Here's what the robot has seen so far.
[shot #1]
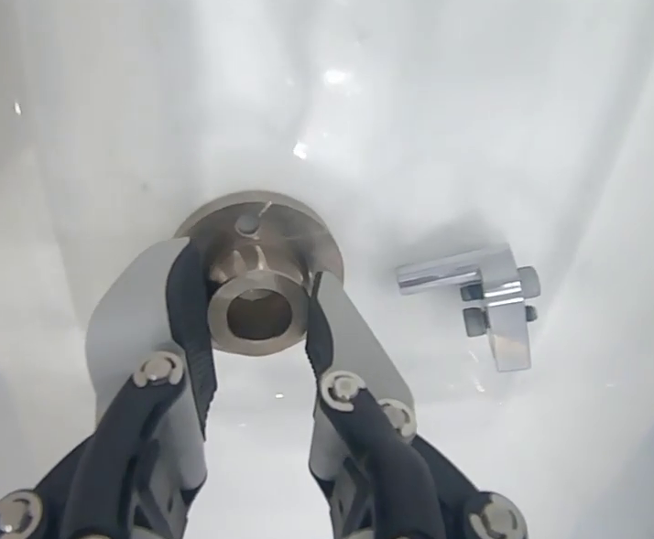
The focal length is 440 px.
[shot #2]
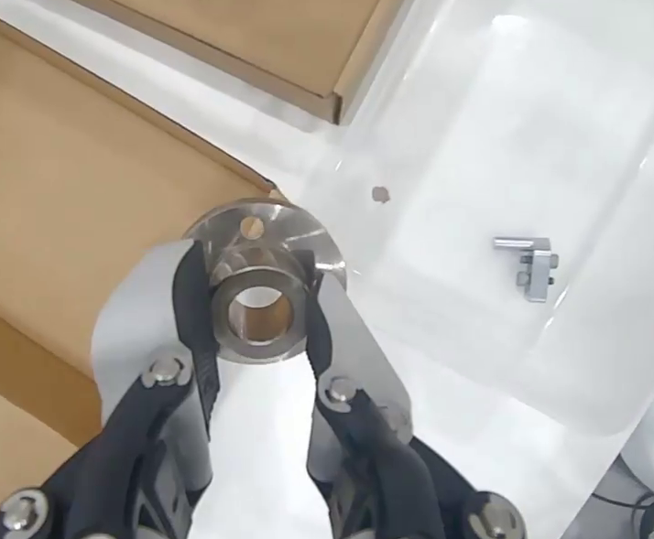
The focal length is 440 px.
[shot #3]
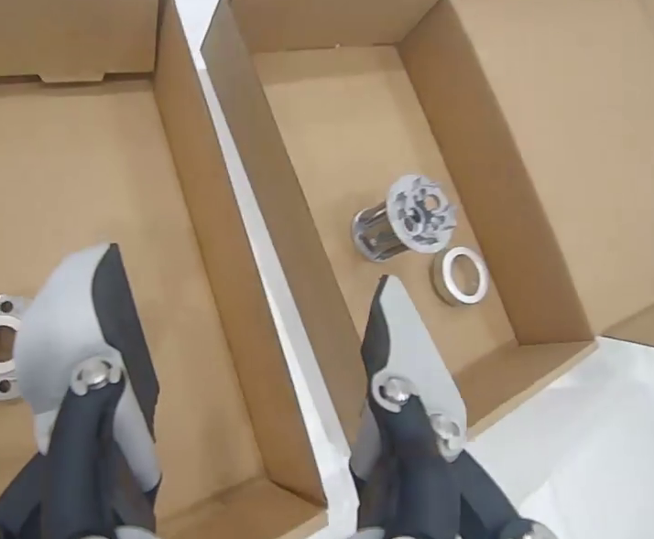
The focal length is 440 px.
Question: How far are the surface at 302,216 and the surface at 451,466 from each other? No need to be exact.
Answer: 21 cm or so.

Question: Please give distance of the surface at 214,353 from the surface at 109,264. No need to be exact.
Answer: Around 17 cm, point to point.

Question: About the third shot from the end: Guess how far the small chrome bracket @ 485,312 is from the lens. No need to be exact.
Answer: The depth is 16 cm.

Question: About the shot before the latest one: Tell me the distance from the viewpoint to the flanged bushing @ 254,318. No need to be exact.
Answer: 14 cm or so.

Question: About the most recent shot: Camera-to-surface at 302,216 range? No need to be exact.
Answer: Around 28 cm.

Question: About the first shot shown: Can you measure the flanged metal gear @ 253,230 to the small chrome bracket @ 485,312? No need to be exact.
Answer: Around 8 cm, point to point.

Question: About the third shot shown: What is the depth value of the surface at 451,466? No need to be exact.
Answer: Its depth is about 8 cm.

